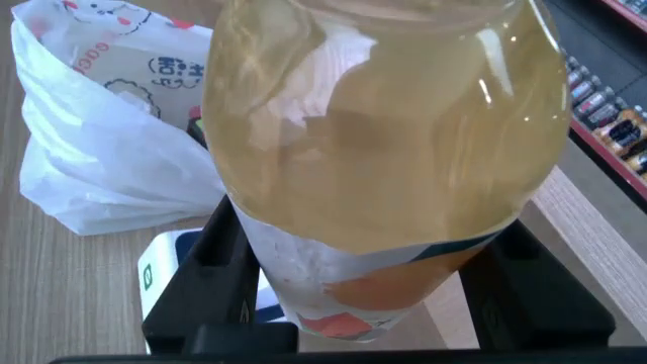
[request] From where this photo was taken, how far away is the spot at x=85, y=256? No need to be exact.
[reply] about 27 cm
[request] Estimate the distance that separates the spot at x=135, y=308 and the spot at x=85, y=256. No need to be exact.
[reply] about 6 cm
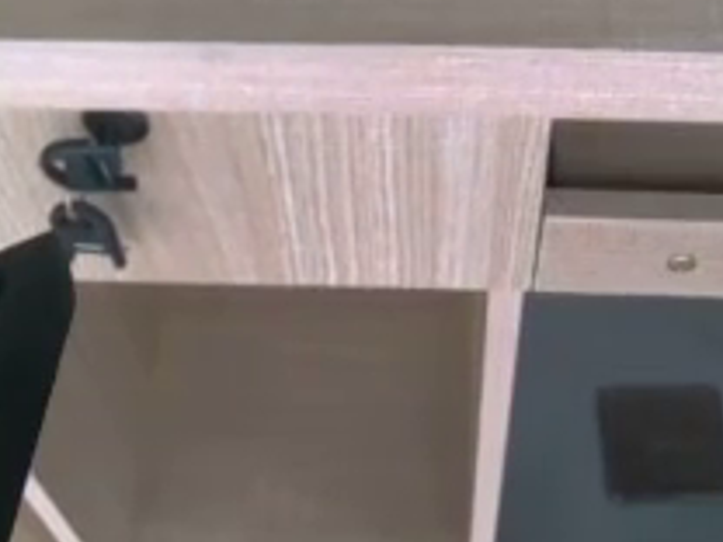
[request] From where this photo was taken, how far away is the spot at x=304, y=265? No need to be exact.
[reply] about 41 cm
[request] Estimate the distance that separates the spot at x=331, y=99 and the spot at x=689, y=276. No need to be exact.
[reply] about 16 cm
